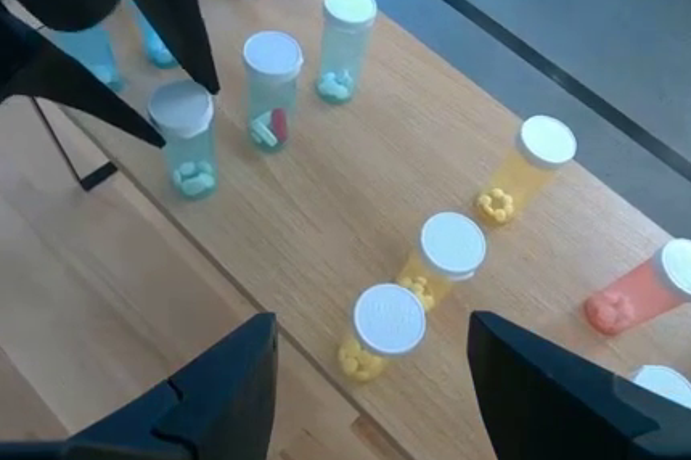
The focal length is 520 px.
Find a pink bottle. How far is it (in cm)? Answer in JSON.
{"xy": [677, 277], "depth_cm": 21.0}
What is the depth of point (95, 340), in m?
0.371
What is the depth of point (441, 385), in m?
0.241
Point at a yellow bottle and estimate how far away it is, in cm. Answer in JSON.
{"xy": [543, 143], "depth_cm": 23.4}
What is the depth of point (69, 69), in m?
0.183
